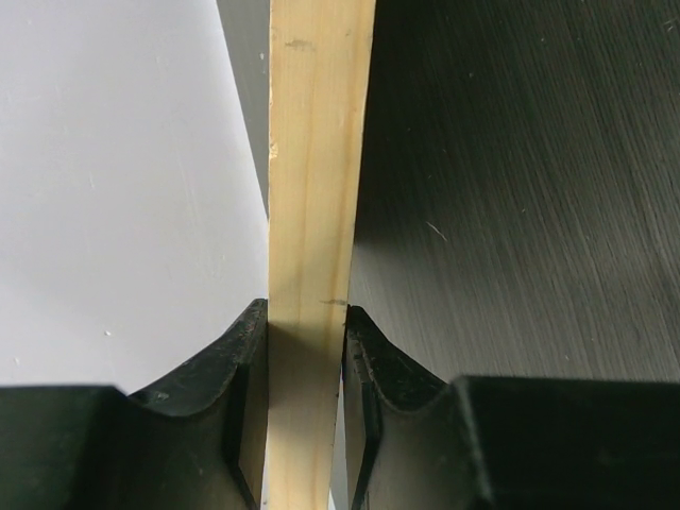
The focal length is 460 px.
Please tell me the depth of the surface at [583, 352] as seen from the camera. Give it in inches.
Approximately 10.7 inches.
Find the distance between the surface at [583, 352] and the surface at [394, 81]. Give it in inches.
Around 9.3 inches.
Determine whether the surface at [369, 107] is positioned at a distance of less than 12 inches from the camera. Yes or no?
no
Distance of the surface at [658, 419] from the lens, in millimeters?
About 34 millimeters from the camera.
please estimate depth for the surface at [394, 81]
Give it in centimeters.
I'd say 36.6 centimeters.
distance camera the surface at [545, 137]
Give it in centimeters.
It's about 26.8 centimeters away.
